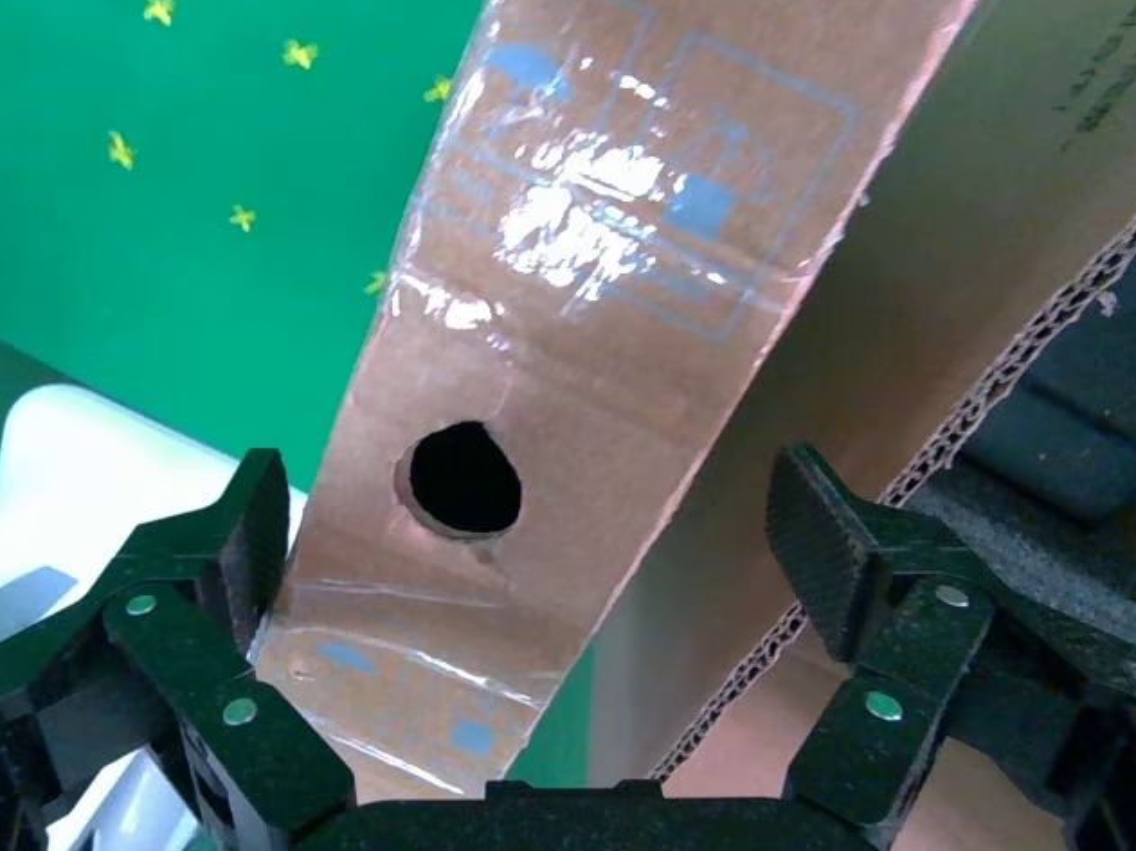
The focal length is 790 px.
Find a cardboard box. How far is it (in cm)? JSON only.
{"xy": [674, 121], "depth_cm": 9.2}
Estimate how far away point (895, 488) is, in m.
0.150
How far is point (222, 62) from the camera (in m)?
0.324
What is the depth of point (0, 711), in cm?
8.6
